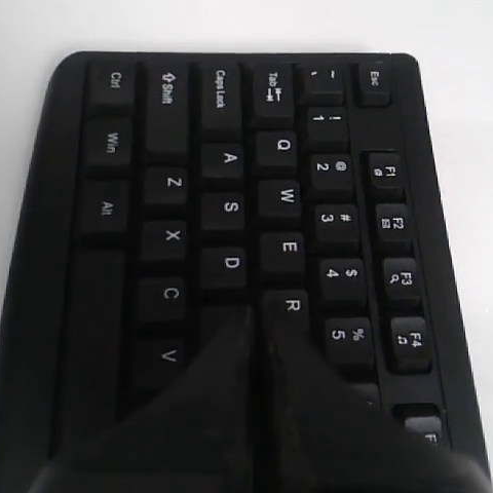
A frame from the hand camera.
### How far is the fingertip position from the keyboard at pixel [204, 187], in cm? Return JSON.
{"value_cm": 7.2}

